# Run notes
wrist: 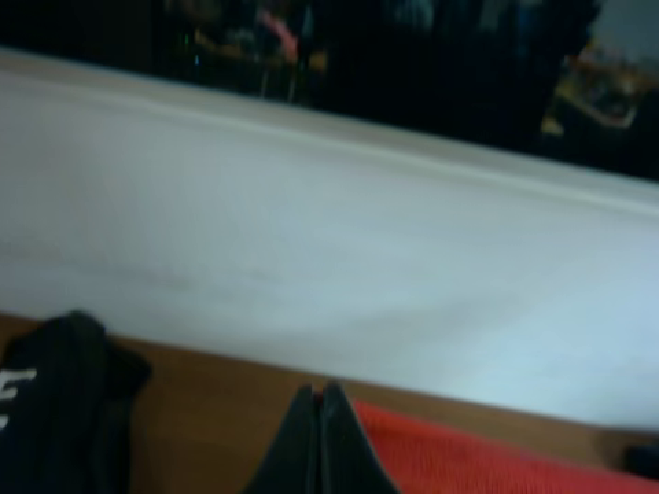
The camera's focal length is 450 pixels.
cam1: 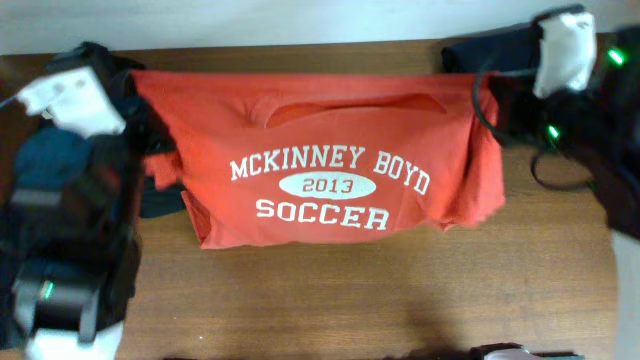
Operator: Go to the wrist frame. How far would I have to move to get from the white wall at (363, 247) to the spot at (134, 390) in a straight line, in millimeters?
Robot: 372 millimetres
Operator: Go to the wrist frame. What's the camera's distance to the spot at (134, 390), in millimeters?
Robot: 608 millimetres
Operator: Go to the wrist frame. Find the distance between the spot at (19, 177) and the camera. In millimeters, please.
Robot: 552 millimetres
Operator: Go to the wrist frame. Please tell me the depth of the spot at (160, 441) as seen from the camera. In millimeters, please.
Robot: 560 millimetres
